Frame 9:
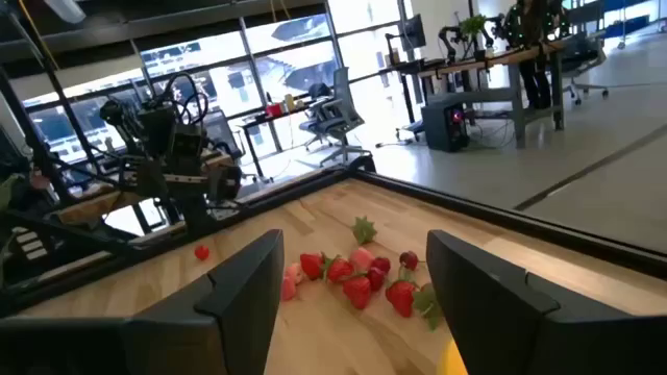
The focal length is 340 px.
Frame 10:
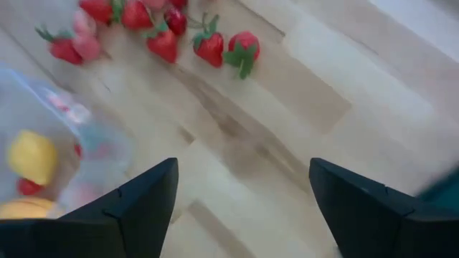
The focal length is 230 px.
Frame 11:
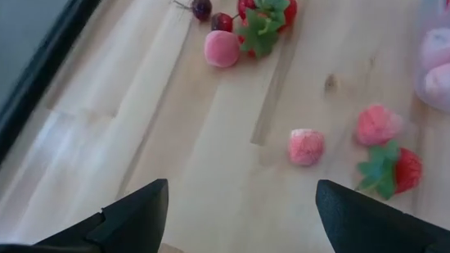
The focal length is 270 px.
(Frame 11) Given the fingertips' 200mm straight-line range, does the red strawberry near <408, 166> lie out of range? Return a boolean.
false
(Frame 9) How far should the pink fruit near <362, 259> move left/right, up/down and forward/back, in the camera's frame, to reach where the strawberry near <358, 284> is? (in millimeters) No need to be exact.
left 10, down 16, back 59
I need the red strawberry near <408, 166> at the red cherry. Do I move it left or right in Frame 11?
left
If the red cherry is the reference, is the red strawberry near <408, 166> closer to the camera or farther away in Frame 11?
closer
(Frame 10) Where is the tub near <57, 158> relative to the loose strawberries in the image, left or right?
left
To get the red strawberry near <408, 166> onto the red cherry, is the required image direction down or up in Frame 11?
up
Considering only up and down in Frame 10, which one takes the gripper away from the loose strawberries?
down
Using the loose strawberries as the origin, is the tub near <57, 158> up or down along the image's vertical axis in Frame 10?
down
